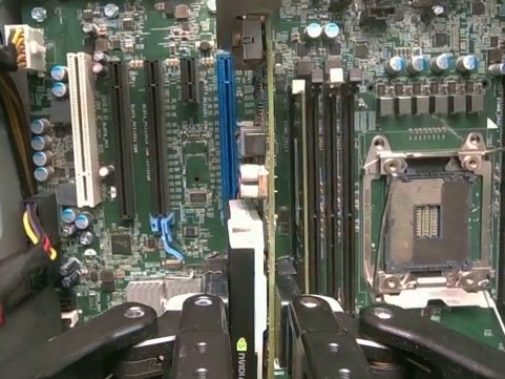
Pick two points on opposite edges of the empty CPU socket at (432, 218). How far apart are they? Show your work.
Real size ≈ 7.5 cm
Opposite edges: (363, 218), (489, 218)
Size in the image = 489 − 363 = 126 px
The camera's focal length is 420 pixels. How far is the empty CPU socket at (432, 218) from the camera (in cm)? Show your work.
Depth = focal length × real size ÷ size in the image = 420 × 7.5 ÷ 126 = 25.0 cm
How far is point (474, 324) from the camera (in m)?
0.25
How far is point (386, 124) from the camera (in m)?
0.24
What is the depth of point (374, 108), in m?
0.24
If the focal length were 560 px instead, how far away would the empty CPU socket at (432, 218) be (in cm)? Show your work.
Depth = focal length × real size ÷ size in the image = 560 × 7.5 ÷ 126 = 33.3 cm
